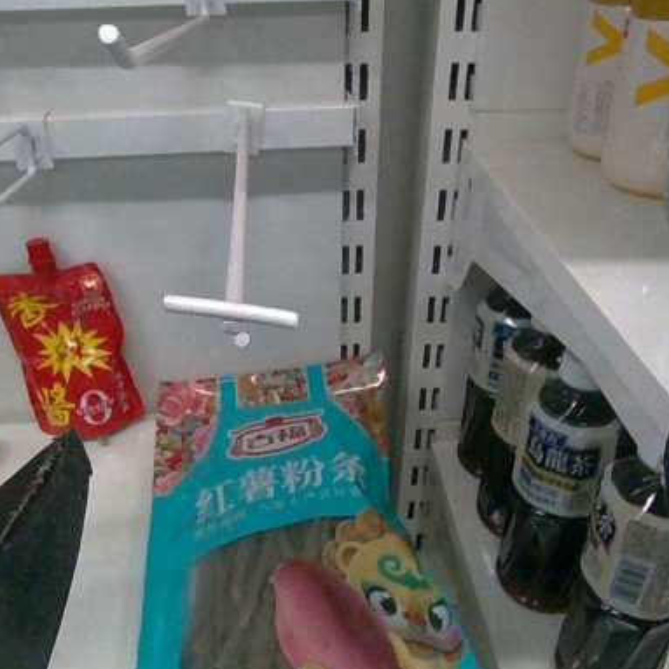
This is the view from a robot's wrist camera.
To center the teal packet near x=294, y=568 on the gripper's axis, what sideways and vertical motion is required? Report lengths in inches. Aligning the claw with the teal packet near x=294, y=568 in the end effector's frame takes 0.6 in left and 11.3 in down.
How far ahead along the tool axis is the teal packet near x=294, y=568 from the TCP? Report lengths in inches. Approximately 8.5 in.
